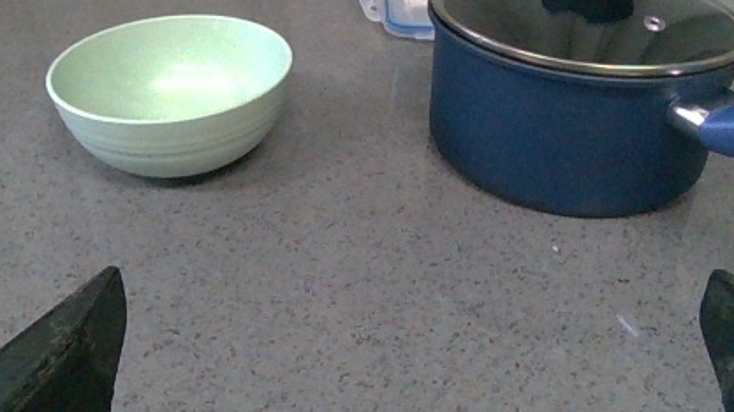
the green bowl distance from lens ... 45 cm
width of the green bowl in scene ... 12 cm
